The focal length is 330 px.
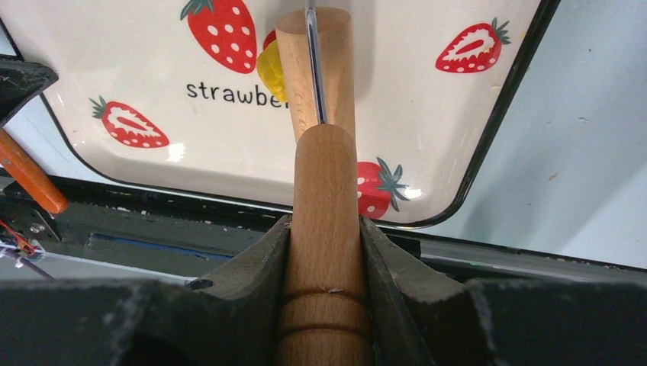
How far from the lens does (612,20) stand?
0.187 m

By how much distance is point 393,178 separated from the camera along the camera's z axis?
0.286 m

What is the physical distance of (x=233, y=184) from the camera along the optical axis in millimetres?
320

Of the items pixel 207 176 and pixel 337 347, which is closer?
pixel 337 347

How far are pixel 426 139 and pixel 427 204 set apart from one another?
0.228ft

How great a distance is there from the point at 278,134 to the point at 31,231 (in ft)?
1.262

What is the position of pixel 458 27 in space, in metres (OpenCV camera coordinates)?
(0.082, -0.097, 0.201)

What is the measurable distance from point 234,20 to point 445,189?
210 mm

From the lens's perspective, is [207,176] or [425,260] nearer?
[207,176]

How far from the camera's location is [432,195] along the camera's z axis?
0.290 metres

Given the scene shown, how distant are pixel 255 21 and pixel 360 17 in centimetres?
6.8

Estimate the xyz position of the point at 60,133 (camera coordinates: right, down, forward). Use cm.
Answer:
(-24.5, -4.8, 30.0)

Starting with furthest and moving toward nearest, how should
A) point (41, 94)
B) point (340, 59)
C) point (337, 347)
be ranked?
point (41, 94), point (340, 59), point (337, 347)

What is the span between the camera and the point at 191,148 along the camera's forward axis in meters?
0.295

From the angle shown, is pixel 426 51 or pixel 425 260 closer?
pixel 426 51

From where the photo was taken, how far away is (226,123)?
0.272 metres

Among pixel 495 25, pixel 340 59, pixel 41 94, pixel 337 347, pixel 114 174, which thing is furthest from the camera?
pixel 114 174

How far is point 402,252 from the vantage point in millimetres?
101

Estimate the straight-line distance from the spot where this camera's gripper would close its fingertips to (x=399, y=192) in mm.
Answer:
160

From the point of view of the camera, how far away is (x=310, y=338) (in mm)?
91

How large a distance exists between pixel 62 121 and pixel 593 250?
507 mm

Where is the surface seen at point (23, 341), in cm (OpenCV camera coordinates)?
(-2.9, 1.5, 3.1)

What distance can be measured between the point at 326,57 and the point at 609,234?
303 millimetres

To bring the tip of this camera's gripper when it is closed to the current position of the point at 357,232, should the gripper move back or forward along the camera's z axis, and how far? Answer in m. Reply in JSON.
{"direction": "back", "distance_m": 0.029}

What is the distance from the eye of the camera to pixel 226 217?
0.363 meters

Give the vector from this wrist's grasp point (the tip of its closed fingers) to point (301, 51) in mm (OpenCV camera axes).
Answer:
(-11, -83, 12)

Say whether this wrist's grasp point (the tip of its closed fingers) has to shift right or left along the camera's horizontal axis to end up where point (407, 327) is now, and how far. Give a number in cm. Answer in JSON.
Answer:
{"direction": "right", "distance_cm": 1.6}
